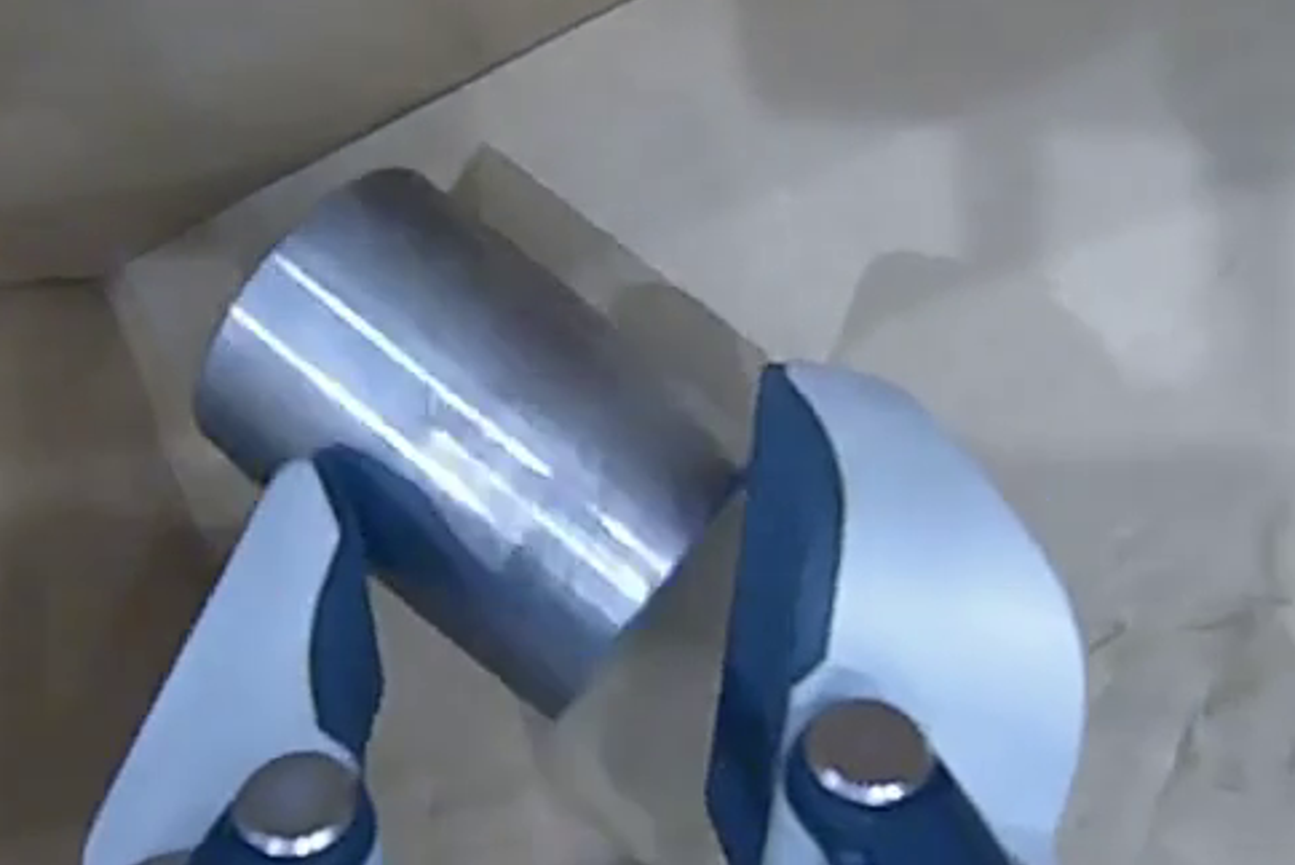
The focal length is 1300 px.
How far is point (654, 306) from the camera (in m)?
0.162
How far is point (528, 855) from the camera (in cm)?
17.9
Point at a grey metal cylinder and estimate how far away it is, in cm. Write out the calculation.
Position in the image: (523, 469)
Edge pixels: (266, 262), (658, 586)
Span in the image = √((658 - 266)² + (586 - 262)²) = 509 px
True span ≈ 5.2 cm
Depth = focal length × true span / span in the image = 1300 × 5.2 / 509 = 13.3 cm
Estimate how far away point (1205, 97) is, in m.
0.140
